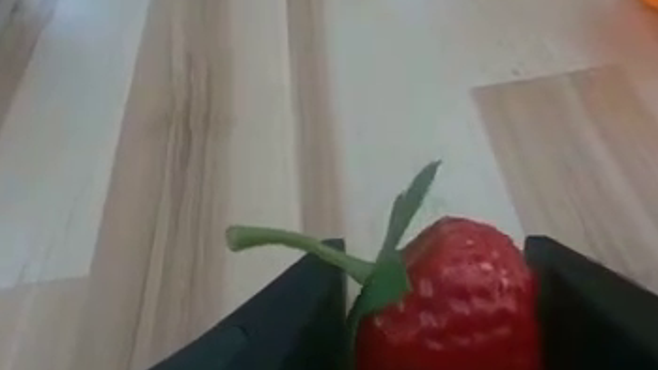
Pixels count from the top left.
### How far does pixel (457,61) sit from pixel (117,299) in mm?
~94 millimeters

### how far away is the strawberry at (452,331) from the camera in this shot
Give it in mm.
~83 millimeters

### What's the extra depth of pixel (378,83) beyond pixel (655,363) in mm?
~87 millimeters

### what is distance of pixel (262,282) to the camera
Give it in mm.
~116 millimeters

### Which is closest to the camera between pixel (250,363) and pixel (260,282)?
pixel (250,363)

### Is pixel (457,61) more in the foreground than pixel (117,299)? (yes/no)
no

